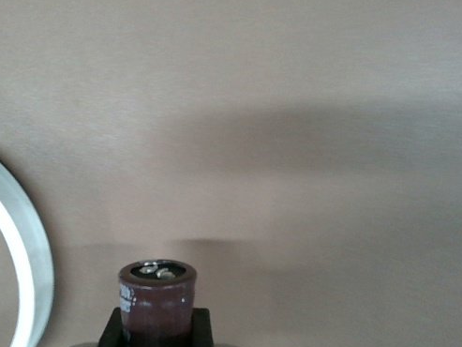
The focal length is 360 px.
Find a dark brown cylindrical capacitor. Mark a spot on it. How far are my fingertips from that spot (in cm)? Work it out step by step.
Where the fingertips would meet: pixel (160, 342), depth ~ 16.4 cm
Dark brown cylindrical capacitor: pixel (156, 287), depth ~ 12.3 cm
Forward = object depth - fingertip depth = 12.3 - 16.4 = -4.1 cm
Right of the fingertips ~ 0.1 cm
Down from the fingertips ~ -3.4 cm
Straight-line distance = sqrt(forward**2 + right**2 + down**2) = sqrt((-4.1)**2 + 0.1**2 + (-3.4)**2) = 5.3 cm
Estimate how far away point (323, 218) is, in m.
0.177
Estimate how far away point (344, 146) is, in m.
0.169
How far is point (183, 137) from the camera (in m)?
0.176
